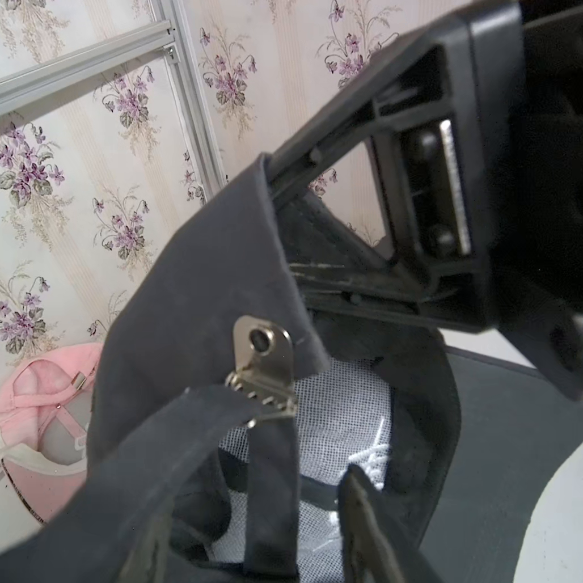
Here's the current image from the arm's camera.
To touch the stiff silver buckle located at (264,371), the robot must shift its gripper 0.002m to the right, 0.031m up and 0.004m forward.
